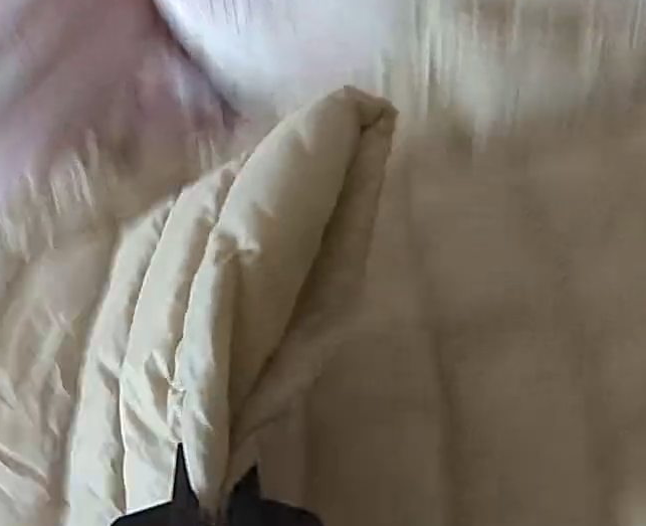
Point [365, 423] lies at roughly 18.5 cm from the camera.
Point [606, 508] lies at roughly 14.4 cm from the camera.
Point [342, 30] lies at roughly 31.6 cm from the camera.
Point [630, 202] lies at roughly 20.7 cm from the camera.
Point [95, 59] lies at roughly 36.3 cm from the camera.
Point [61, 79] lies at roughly 35.8 cm from the camera.
